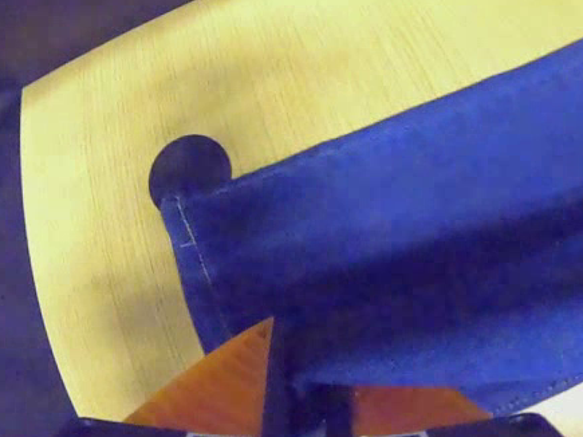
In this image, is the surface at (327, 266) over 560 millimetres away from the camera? No
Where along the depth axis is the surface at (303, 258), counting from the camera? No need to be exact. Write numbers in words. Two hundred twenty-seven millimetres
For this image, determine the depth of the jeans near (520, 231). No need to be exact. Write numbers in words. One hundred ninety-seven millimetres
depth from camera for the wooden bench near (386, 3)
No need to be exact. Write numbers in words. Two hundred thirty-eight millimetres
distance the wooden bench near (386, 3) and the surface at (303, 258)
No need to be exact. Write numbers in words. One hundred eighty-eight millimetres
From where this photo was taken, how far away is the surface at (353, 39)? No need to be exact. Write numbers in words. Two hundred forty-three millimetres
